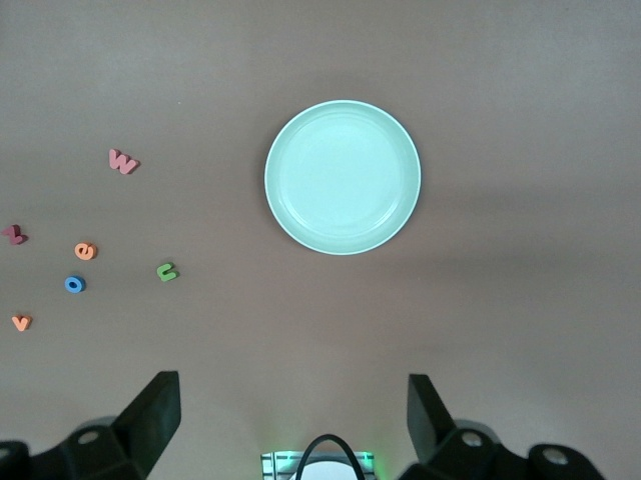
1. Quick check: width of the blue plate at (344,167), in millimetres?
198 mm.
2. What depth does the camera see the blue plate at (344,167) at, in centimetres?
51.0 cm.
